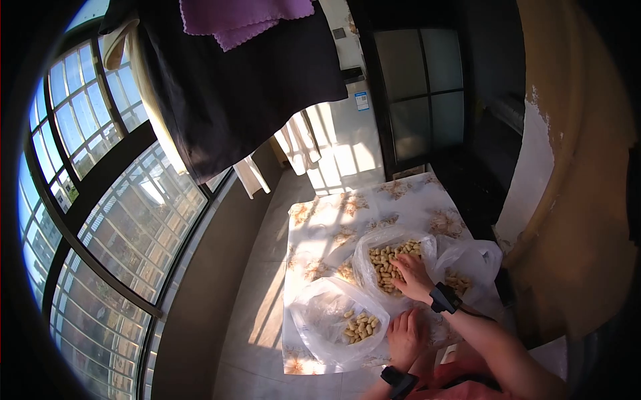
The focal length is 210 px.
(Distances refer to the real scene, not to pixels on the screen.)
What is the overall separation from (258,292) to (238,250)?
0.419 m

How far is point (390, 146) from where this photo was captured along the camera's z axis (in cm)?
131.2

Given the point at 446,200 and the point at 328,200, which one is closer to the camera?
the point at 446,200

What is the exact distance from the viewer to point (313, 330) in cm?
43.2

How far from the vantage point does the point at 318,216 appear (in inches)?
30.36

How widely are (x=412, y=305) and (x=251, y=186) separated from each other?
3.293 feet

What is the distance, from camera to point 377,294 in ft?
1.406

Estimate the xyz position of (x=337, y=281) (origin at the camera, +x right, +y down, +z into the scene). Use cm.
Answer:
(1.4, 20.9, 46.8)

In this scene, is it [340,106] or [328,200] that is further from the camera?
[340,106]

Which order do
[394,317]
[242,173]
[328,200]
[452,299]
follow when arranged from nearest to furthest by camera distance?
[452,299] < [394,317] < [328,200] < [242,173]

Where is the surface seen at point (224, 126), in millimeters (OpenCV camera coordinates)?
(-208, -135, 342)

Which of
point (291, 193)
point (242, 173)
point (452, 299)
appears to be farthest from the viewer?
point (291, 193)

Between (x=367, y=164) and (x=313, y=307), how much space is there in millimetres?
1025

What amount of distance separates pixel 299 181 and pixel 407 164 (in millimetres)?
1002

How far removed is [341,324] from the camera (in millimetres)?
439

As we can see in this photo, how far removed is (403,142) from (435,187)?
687 mm

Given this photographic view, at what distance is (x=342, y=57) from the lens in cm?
137.6

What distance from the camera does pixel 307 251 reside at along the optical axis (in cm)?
66.5

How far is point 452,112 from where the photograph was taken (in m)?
1.209

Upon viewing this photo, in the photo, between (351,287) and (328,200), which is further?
(328,200)

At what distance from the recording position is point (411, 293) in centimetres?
40.1

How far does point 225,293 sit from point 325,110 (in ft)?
4.731

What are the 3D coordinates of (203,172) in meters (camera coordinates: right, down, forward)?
(-0.250, -0.045, 0.340)
